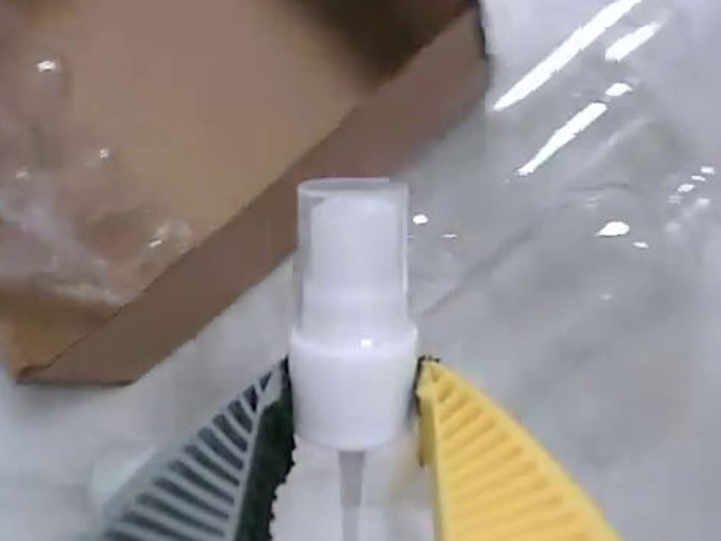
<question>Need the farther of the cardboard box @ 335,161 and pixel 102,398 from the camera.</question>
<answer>pixel 102,398</answer>
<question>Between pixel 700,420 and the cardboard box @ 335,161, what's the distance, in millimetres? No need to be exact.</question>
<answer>119 mm</answer>
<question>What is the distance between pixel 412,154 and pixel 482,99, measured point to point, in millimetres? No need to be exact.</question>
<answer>28 mm</answer>
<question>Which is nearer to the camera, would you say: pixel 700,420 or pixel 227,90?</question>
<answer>pixel 700,420</answer>
